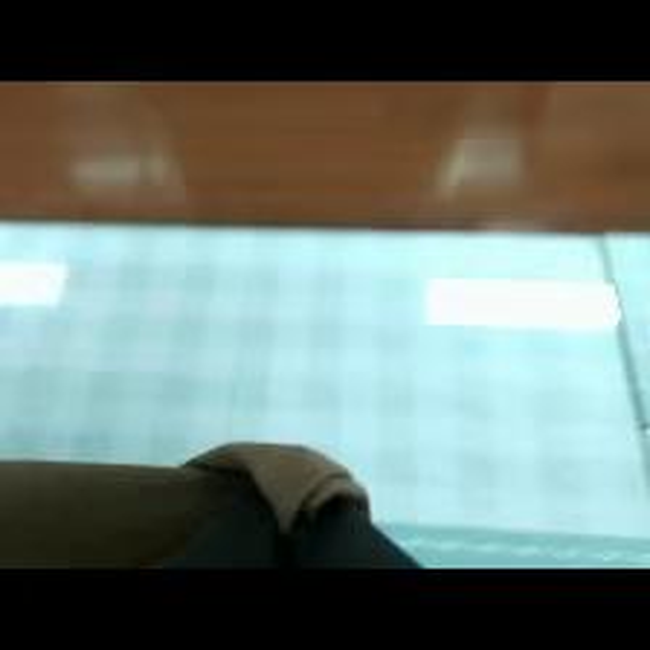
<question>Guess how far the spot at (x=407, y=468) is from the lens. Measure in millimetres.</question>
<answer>674 millimetres</answer>
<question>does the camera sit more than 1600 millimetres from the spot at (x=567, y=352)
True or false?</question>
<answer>false</answer>
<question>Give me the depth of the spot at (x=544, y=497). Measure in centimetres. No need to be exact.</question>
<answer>65 centimetres</answer>
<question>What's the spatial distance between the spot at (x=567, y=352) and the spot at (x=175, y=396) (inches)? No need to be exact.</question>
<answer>17 inches</answer>
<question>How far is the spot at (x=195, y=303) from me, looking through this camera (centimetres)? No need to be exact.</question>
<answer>80 centimetres</answer>
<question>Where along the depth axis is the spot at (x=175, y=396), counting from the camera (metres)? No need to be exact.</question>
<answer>0.74 metres</answer>
